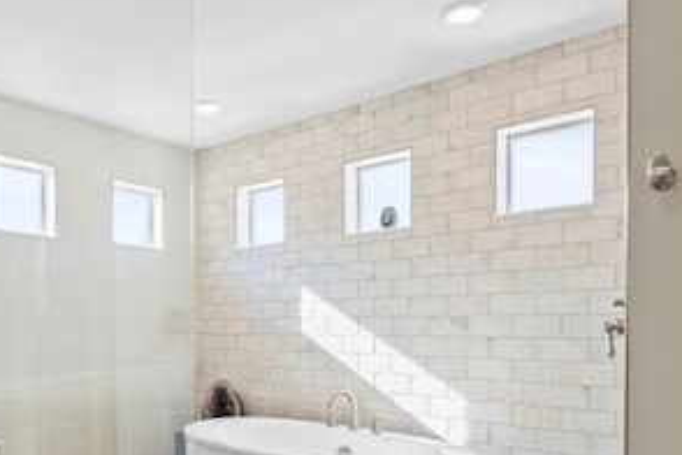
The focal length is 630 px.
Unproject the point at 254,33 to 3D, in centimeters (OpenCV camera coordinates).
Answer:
(-43, -86, 304)

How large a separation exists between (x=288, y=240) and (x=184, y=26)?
2.10 meters

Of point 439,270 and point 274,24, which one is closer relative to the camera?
point 274,24

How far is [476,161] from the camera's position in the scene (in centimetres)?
352

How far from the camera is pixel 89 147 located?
1.94m

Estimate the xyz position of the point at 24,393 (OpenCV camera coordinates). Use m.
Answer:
(-0.91, 0.47, 1.65)

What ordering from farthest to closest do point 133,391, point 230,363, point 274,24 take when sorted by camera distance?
point 230,363, point 274,24, point 133,391

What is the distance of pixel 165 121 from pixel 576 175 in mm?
2024

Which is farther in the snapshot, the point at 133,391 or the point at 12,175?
the point at 133,391

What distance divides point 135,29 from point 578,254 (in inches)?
86.7

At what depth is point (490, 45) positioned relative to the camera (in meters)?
3.36

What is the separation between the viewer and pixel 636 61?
69.1 inches

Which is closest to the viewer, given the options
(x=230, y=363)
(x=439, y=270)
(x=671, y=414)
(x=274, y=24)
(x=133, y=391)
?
(x=671, y=414)

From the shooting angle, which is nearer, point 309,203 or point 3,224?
point 3,224

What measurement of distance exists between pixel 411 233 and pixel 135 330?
1985 millimetres

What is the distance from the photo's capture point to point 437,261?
3.56m

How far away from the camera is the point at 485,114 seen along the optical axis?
11.6 feet

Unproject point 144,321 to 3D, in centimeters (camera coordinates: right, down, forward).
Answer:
(-67, 32, 204)

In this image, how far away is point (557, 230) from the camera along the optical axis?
325cm

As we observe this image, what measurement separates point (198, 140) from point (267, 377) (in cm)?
167

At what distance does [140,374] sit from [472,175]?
83.9 inches

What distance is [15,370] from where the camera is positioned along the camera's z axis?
1.64 metres

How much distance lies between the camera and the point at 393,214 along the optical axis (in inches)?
148
